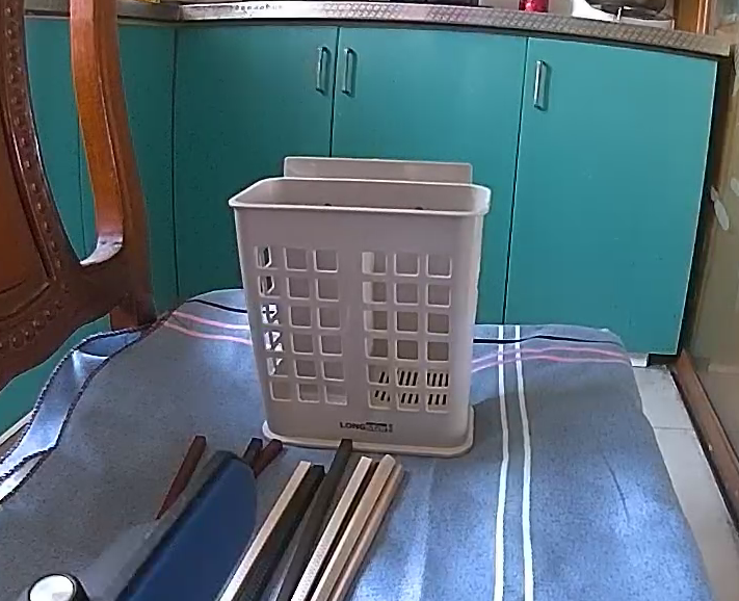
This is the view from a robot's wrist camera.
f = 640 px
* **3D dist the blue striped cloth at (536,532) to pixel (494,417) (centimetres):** 12
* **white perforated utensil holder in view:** yes
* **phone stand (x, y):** not in view
